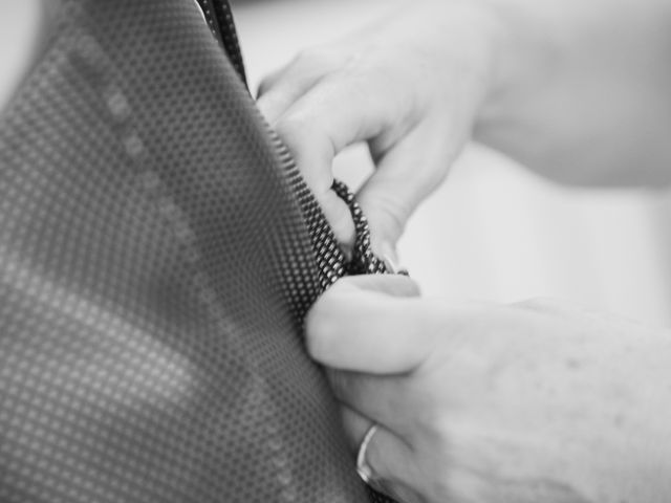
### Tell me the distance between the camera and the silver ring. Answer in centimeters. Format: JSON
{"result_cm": 47.6}

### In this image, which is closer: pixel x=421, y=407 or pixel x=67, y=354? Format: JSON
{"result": "pixel x=67, y=354"}

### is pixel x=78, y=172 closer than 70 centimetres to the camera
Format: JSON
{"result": true}

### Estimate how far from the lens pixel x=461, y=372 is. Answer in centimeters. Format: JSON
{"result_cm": 46.1}

